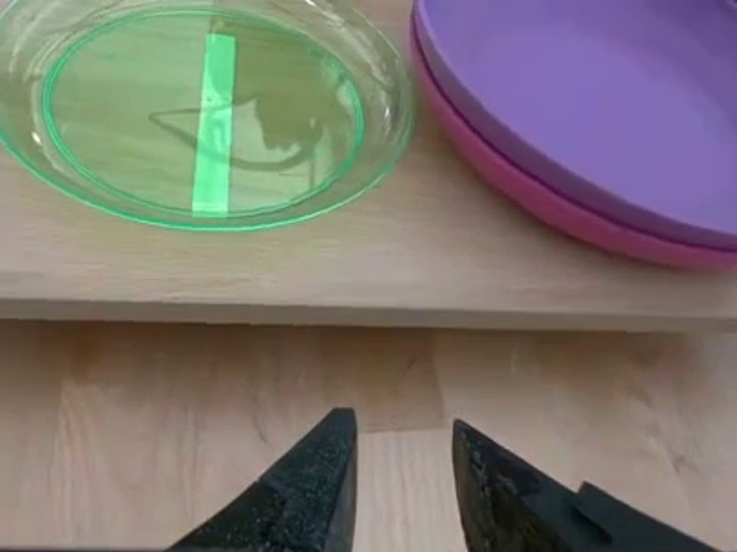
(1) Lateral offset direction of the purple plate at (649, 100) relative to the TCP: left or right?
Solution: Right.
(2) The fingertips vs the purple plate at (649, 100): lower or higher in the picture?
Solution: Lower.
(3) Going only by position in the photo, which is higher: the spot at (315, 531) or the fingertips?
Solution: The fingertips.
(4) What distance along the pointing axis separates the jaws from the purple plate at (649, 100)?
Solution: 19.0 centimetres.
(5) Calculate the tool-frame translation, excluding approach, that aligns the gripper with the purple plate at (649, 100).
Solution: 13.0 centimetres to the right, 6.0 centimetres up.
